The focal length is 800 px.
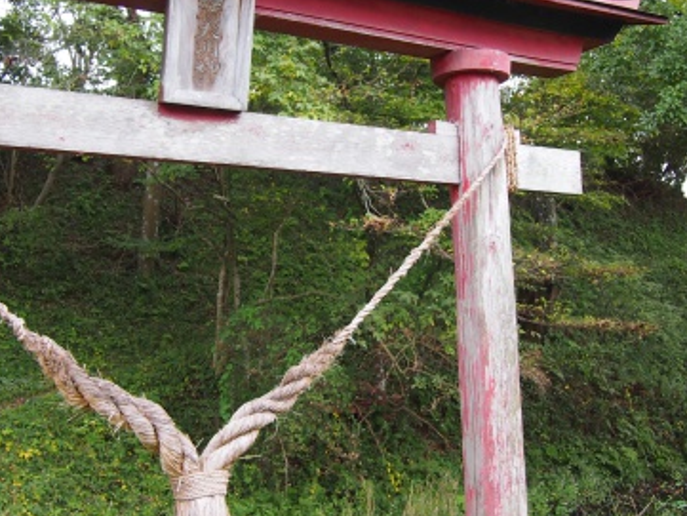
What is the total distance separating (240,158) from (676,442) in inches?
329

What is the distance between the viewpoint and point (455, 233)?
11.7ft

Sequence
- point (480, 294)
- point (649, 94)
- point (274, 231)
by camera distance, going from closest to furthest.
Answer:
point (480, 294), point (274, 231), point (649, 94)

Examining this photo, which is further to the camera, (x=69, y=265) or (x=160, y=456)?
(x=69, y=265)

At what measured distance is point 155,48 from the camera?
7203mm

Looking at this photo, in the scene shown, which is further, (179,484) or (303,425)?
(303,425)

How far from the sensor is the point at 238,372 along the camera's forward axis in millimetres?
7553

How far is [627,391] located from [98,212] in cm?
832

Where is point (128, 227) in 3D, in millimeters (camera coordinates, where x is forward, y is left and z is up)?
(12565, 3348, 472)

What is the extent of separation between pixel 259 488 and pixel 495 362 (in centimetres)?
431

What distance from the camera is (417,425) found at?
8212mm

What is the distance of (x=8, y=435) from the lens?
23.9 ft

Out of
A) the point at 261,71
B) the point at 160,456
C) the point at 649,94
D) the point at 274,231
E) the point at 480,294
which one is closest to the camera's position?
the point at 160,456

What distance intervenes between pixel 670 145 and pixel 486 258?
456 inches

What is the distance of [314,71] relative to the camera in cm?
722

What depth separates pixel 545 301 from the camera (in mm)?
8272

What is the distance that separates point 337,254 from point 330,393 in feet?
4.68

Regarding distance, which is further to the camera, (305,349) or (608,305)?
(608,305)

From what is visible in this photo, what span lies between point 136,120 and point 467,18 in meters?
1.57

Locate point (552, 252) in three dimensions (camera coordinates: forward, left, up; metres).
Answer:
(8.38, -2.21, 0.06)

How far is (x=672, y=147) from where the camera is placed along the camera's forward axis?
1389 centimetres

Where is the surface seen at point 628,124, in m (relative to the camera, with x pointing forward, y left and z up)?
(10.04, -3.62, 1.69)

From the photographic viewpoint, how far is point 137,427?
107 inches
